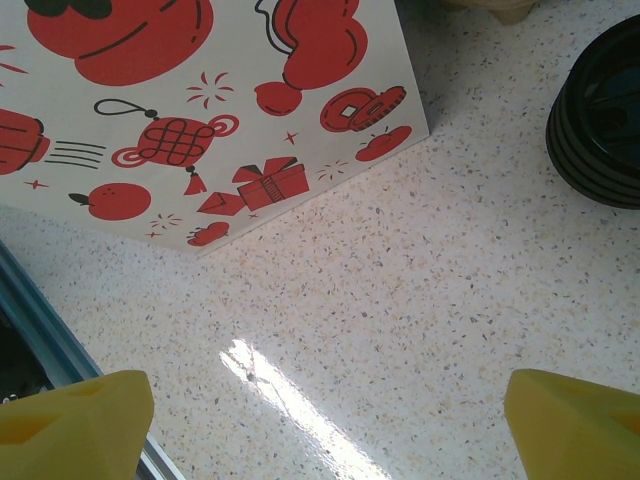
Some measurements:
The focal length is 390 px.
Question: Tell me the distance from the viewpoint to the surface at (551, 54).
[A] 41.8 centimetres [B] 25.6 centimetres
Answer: [B] 25.6 centimetres

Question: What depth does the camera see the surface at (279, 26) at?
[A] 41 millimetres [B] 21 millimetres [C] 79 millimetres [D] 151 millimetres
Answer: [D] 151 millimetres

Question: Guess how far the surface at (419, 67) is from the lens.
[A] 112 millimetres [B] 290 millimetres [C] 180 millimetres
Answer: [B] 290 millimetres

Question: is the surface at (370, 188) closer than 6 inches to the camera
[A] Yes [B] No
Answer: [B] No

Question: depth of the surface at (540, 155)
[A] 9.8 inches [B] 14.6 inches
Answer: [A] 9.8 inches

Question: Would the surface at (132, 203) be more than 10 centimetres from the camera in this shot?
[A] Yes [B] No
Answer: [A] Yes

